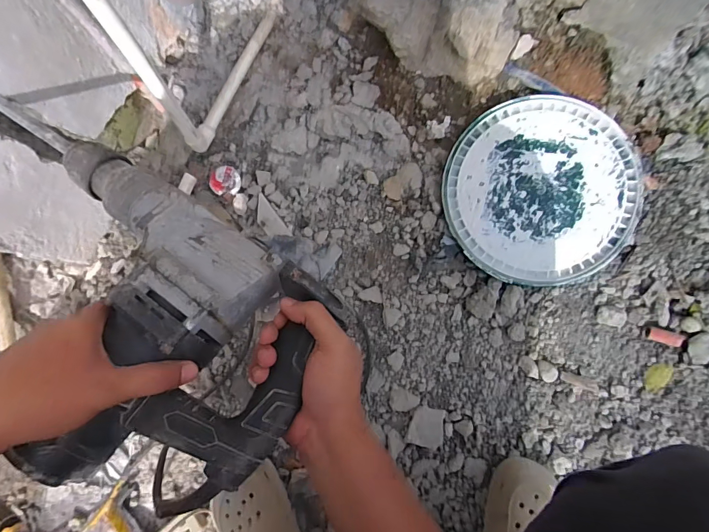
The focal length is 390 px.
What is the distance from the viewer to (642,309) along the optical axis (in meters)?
0.616

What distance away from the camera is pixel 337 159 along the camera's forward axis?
27.53 inches

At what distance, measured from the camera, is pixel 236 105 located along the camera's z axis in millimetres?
692

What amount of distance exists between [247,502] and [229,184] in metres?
0.509

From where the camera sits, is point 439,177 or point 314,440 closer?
point 314,440

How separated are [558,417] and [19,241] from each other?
844 millimetres

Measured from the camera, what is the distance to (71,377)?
267 mm

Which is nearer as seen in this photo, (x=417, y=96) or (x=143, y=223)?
(x=143, y=223)

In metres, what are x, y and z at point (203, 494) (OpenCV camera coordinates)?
(-0.116, 0.175, 0.297)

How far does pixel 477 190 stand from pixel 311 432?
0.473m

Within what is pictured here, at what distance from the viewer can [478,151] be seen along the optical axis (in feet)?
2.085

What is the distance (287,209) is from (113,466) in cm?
52.4

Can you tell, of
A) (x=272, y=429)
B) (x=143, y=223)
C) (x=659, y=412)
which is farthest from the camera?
(x=659, y=412)

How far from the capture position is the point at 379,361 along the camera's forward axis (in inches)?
25.15

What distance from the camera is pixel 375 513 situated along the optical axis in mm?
288

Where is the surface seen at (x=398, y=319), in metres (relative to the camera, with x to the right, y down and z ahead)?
(0.073, 0.089, 0.645)

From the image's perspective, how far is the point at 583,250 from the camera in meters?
0.615

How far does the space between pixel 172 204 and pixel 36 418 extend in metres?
0.199

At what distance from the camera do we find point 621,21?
568 millimetres

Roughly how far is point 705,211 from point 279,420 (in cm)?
71.1

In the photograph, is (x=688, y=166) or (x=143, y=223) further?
(x=688, y=166)

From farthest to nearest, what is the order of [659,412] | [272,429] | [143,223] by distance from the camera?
[659,412] > [143,223] > [272,429]

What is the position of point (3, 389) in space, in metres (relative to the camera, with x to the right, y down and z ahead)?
(-0.221, 0.078, 0.244)
